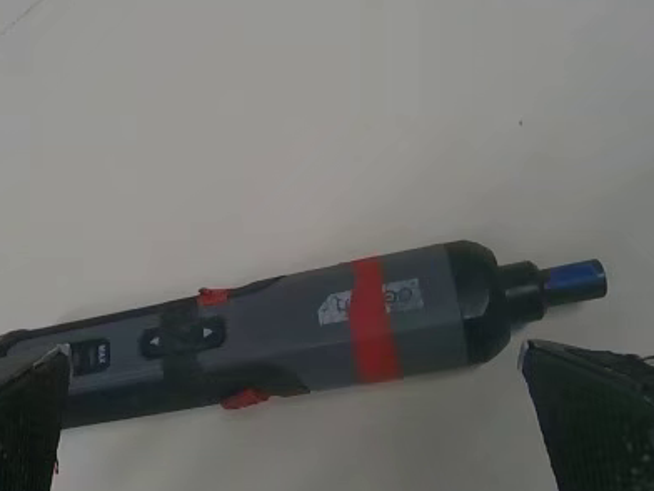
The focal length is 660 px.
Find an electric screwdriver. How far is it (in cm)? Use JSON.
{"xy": [431, 309], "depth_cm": 15.9}
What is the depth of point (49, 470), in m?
0.09
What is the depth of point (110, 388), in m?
0.18
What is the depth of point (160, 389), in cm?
17.6
